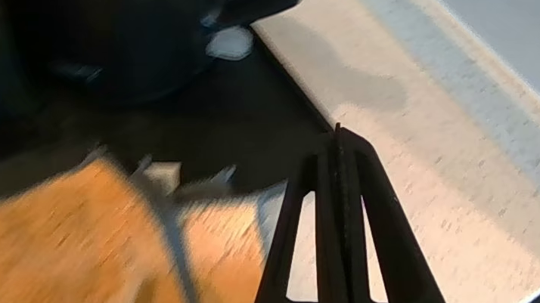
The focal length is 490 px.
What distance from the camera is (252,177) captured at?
30.9 centimetres

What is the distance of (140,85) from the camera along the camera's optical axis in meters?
0.315

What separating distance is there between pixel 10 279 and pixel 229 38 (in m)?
0.220

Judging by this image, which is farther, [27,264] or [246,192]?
[246,192]

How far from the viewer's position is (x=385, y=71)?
384mm

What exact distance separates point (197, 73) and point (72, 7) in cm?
9.6

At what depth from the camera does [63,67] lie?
0.988 ft

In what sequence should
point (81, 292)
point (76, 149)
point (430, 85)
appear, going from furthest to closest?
1. point (430, 85)
2. point (76, 149)
3. point (81, 292)

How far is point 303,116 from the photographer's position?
34.7cm

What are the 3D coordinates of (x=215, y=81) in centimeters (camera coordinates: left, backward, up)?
(3.9, -34.9, 5.0)

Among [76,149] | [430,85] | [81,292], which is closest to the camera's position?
[81,292]

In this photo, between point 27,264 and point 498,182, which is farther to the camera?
point 498,182

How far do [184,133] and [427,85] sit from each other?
7.68 inches

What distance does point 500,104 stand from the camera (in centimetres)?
36.8

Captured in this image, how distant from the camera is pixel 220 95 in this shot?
0.343 metres

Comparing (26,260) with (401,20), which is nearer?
(26,260)

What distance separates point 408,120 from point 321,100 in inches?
2.64

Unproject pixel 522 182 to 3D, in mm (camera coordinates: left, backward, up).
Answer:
(-181, -338, -22)

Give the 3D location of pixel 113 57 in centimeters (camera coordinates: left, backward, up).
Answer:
(9.4, -29.5, 5.6)

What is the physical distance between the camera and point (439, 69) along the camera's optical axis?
382 millimetres

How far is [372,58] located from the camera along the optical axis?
1.280ft

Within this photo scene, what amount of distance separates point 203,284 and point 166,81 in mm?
140

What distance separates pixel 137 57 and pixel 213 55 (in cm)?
7.0
